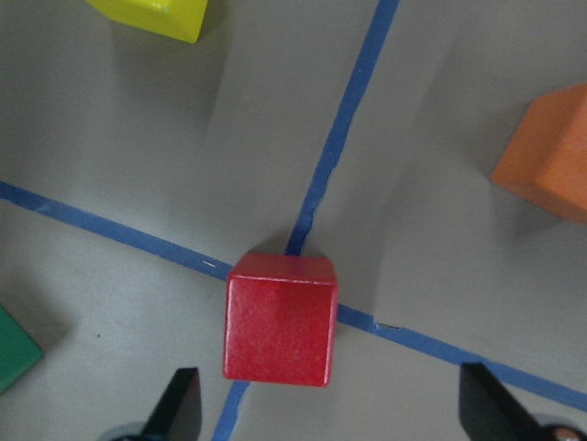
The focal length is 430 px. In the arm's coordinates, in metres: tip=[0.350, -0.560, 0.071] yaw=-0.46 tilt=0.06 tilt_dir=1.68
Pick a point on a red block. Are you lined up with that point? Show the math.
Red block: at (282, 298)
Where the gripper would land: (324, 346)
Gap right in the picture ≈ -0.019 m
Gap up in the picture ≈ 0.022 m
Picture right, in the arm's axes = (cos(yaw), sin(yaw)) = (cos(-0.46), sin(-0.46)) = (0.896, -0.444)
Picture up, in the arm's axes = (-sin(yaw), cos(yaw)) = (0.444, 0.896)
Move = gap right * picture right + gap up * picture up = -0.019 * (0.896, -0.444) + 0.022 * (0.444, 0.896) = (-0.007, 0.028) m
New position = tip + move = (0.350, -0.560) + (-0.007, 0.028) = (0.343, -0.532) m
Distance to move = sqrt((-0.007)^2 + 0.028^2) = 0.029 m
Lined up (within 0.02 m)? 0.029 >= 0.02, so no
